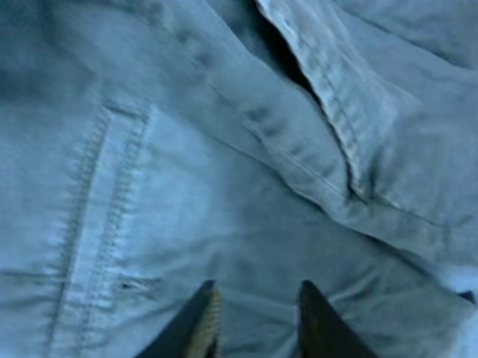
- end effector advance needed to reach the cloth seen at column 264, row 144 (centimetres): 6
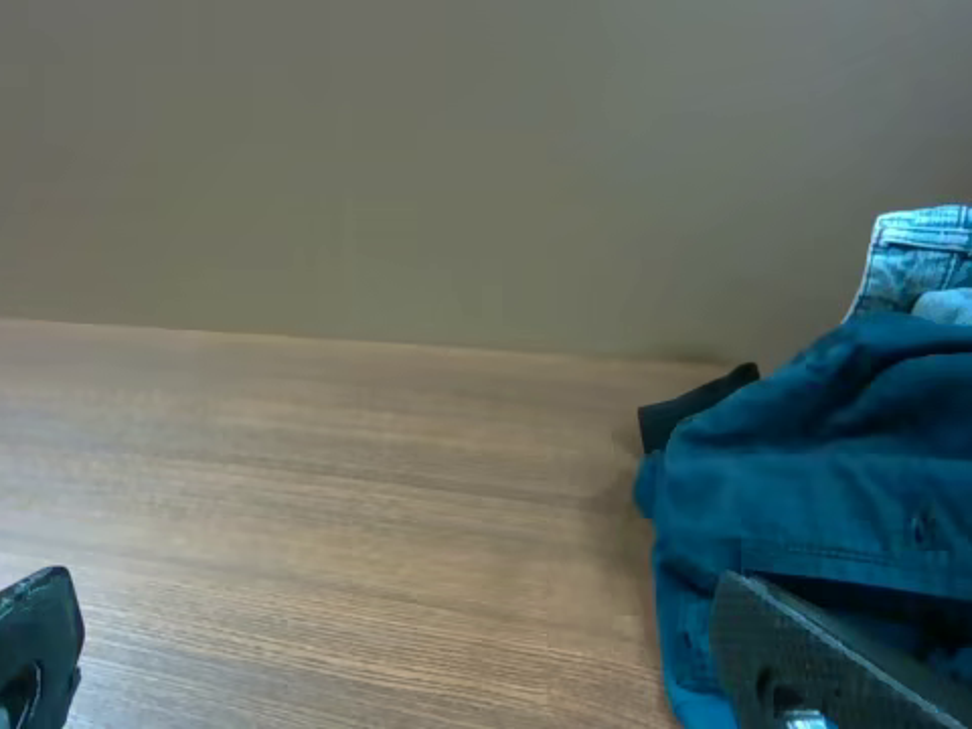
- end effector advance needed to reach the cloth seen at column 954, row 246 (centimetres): 27
